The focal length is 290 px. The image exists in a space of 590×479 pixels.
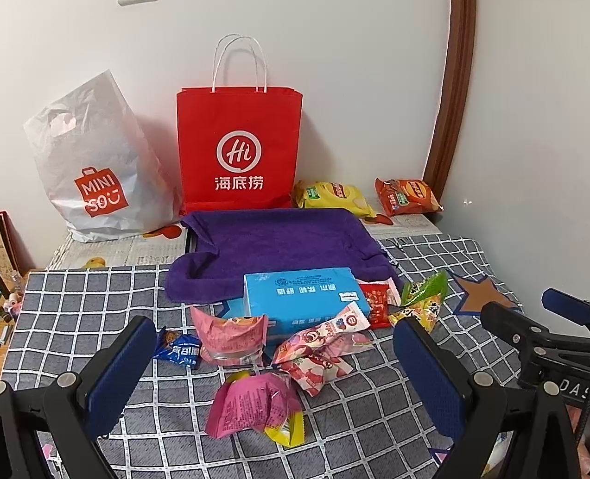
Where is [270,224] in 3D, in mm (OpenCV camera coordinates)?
(-49, -30, 579)

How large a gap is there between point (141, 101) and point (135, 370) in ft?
1.922

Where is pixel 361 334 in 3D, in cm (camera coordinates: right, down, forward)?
(9.6, 13.4, 38.2)

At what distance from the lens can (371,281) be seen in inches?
17.97

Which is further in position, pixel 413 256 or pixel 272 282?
pixel 413 256

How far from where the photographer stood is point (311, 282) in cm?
37.6

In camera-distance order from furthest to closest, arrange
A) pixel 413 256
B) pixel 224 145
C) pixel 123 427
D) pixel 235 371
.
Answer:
pixel 413 256, pixel 224 145, pixel 235 371, pixel 123 427

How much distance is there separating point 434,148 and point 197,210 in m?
0.681

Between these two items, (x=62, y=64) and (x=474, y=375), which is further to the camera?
(x=62, y=64)

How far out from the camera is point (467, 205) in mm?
697

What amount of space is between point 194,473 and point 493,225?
783mm

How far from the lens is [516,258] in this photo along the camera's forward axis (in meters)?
0.537

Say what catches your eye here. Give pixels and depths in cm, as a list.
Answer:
- blue tissue box (304, 298): 35.3 cm
- small blue packet (181, 349): 31.0 cm
- purple cloth-lined tray (281, 240): 54.8 cm
- white Miniso bag (95, 166): 39.1 cm
- pink-and-white strawberry pack (318, 346): 31.5 cm
- grey checked cloth (104, 314): 34.2 cm

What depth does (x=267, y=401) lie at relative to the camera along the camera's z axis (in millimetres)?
233

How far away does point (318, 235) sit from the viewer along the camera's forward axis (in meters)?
0.574

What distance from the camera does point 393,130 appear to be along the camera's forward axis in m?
0.698

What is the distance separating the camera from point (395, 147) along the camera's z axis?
0.731m

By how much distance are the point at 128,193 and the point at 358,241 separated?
440 millimetres
